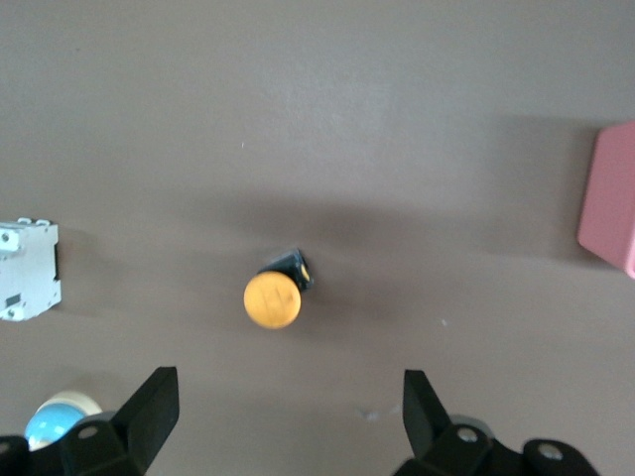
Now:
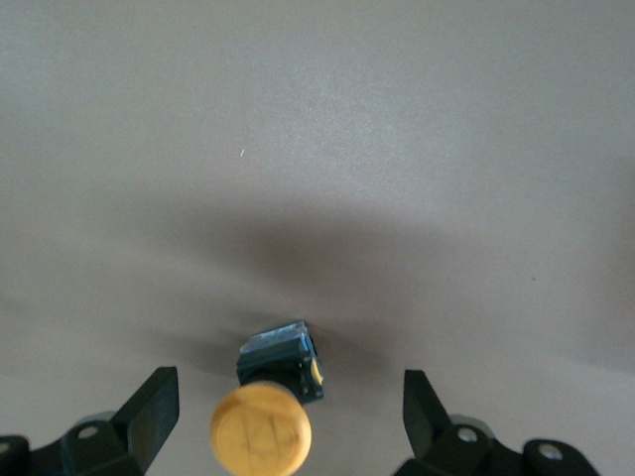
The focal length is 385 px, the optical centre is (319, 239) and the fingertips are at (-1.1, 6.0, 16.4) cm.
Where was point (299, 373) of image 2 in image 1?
[293, 273]
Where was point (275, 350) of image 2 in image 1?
[278, 263]
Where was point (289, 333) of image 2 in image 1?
[287, 254]
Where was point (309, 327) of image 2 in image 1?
[300, 250]
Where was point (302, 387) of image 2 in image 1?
[297, 281]
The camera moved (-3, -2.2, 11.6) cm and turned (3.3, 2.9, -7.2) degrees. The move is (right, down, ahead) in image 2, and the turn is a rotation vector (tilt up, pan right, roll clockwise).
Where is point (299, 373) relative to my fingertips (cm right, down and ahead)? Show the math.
In image 1: (293, 273)
Lens distortion: small
Corrected for the turn = (293, 273) rotated by (-3.3, -2.9, 7.2) degrees = (268, 291)
Disparity in y = 291 − 373 = -82 px
Pixels from centre = 291 − 239 = 52 px
Depth = (focal length × move down − pixels from centre × move ahead) / disparity = (385 × (-2.2) − 52 × 11.6) / (-82) = (-847 − 603.2) / (-82) = -1450.2 / (-82) = 17.7 cm
Right of the camera = (x − centre x) × depth / focal length = (299 − 319) × 17.7 / 385 = -0.9 cm
Down from the camera = (y − centre y) × depth / focal length = (373 − 239) × 17.7 / 385 = 6.2 cm
Offset = (right, down, depth) − fingertips = (-0.9, 6.2, 17.7) − (-1.1, 6.0, 16.4) = (0.2, 0.2, 1.3) cm
If I closed now, would that point be between the fingertips? maybe
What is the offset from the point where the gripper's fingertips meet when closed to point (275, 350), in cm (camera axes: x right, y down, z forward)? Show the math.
In image 1: (278, 263)
Lens distortion: small
Corrected for the turn = (278, 263) rotated by (-3.3, -2.9, 7.2) degrees = (254, 279)
Disparity in y = 279 − 350 = -71 px
Pixels from centre = 279 − 239 = 40 px
Depth = (focal length × move down − pixels from centre × move ahead) / disparity = (385 × (-2.2) − 40 × 11.6) / (-71) = (-847 − 464) / (-71) = -1311 / (-71) = 18.5 cm
Right of the camera = (x − centre x) × depth / focal length = (275 − 319) × 18.5 / 385 = -2.1 cm
Down from the camera = (y − centre y) × depth / focal length = (350 − 239) × 18.5 / 385 = 5.3 cm
Offset = (right, down, depth) − fingertips = (-2.1, 5.3, 18.5) − (-1.1, 6.0, 16.4) = (-1.0, -0.7, 2.1) cm
If I closed now, would that point be between the fingertips? no
